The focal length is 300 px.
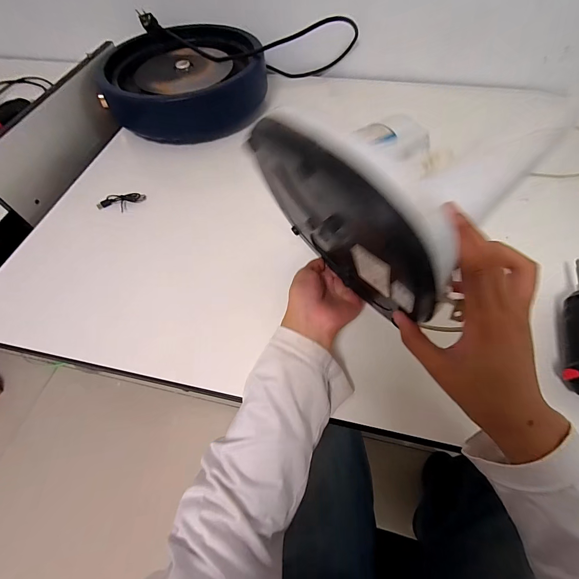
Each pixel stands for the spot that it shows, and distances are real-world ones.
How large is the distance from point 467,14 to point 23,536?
1.824 metres

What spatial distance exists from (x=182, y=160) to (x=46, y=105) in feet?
0.767

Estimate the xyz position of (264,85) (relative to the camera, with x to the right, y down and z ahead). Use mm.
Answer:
(-49, -398, 589)

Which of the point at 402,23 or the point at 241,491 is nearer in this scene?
the point at 241,491

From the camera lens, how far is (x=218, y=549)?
0.746 ft

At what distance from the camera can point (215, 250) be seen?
0.597 meters

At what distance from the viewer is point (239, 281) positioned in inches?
24.62

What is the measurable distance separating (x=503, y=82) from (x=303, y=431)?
0.780 m

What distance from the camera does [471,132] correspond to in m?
0.578

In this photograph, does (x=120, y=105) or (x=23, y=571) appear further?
(x=23, y=571)

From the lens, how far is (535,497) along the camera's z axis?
20.3 centimetres

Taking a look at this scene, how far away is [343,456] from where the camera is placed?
0.487 metres

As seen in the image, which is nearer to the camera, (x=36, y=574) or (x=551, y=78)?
(x=551, y=78)

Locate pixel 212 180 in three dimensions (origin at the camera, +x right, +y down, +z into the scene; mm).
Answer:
(-140, -198, 547)

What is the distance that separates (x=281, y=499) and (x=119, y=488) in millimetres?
1305

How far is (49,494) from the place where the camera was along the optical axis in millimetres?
1038

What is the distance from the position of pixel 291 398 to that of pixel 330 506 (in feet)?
0.889

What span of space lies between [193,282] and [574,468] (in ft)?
1.833

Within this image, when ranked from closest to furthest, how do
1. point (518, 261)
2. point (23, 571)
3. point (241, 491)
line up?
point (518, 261)
point (241, 491)
point (23, 571)

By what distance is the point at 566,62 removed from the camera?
56.9 cm

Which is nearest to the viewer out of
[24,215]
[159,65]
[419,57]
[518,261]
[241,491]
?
[518,261]

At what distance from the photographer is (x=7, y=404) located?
3.360 feet

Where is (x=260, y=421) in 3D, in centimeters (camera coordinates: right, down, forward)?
(-2.6, 11.7, 26.7)
